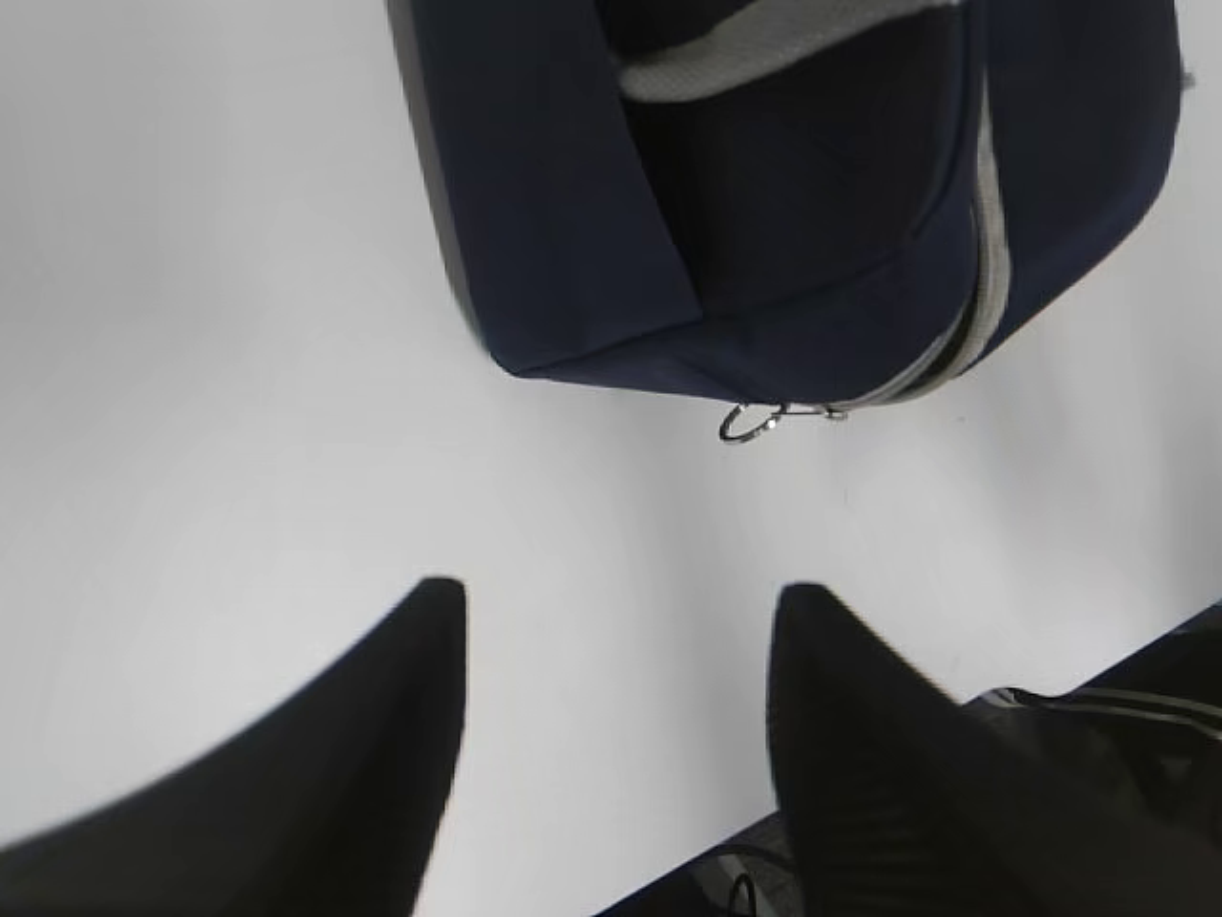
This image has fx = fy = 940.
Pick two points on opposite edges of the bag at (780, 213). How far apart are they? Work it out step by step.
Real size ≈ 19.6 cm
Edge pixels: (438, 213), (1142, 213)
Apparent size = 1142 - 438 = 704 px
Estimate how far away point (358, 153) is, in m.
0.281
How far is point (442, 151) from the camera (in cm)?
27.7
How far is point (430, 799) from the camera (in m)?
0.102
